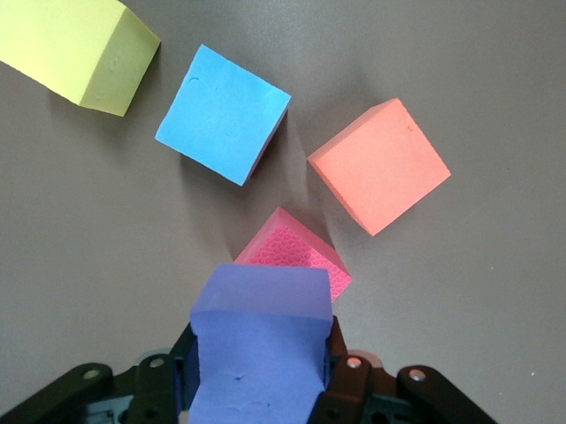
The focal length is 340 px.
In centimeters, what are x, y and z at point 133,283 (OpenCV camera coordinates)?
(-12.5, 5.5, 27.8)

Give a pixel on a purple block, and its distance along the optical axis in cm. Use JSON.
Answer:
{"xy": [261, 344], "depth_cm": 13.4}

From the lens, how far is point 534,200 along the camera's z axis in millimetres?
276

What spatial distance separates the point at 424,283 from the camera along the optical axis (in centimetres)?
28.6

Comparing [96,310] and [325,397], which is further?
[96,310]

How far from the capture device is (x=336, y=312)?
11.37 inches

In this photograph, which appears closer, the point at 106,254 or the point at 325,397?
the point at 325,397

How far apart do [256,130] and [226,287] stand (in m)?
0.10

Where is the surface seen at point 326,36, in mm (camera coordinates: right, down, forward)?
(30, -131, 250)

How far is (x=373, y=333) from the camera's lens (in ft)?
0.96

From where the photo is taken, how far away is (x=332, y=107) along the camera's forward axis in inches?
10.19

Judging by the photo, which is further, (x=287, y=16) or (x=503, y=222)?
(x=503, y=222)

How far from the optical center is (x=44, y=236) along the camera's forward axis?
0.883 ft

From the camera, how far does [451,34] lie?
9.91 inches

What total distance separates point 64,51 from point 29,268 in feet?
0.59

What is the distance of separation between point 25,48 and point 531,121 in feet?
1.13

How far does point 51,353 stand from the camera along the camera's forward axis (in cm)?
28.7

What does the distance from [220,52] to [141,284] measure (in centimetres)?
19.2

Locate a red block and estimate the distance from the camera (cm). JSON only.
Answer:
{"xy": [296, 257], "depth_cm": 21.5}
